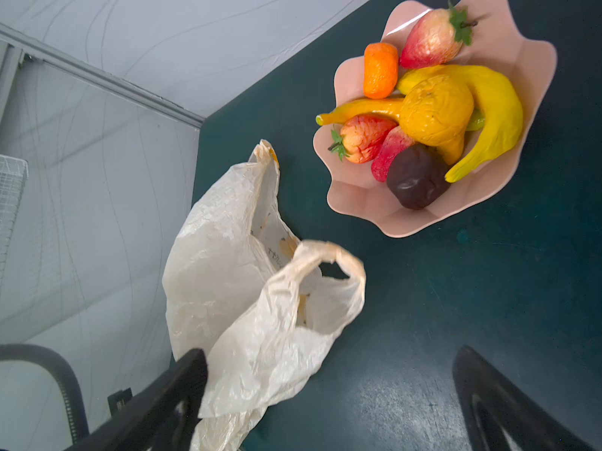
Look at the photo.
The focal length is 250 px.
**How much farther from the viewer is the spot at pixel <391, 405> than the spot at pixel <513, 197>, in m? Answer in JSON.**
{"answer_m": 0.058}

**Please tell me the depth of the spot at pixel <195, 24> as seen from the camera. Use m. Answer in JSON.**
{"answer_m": 0.518}

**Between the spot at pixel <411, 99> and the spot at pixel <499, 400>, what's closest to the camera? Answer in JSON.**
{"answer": "spot at pixel <499, 400>"}

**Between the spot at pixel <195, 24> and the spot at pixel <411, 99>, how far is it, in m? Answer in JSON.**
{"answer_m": 0.497}

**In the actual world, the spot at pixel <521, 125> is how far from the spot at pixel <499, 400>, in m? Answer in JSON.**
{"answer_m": 0.216}

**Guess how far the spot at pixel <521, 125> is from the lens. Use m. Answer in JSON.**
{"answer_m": 0.188}

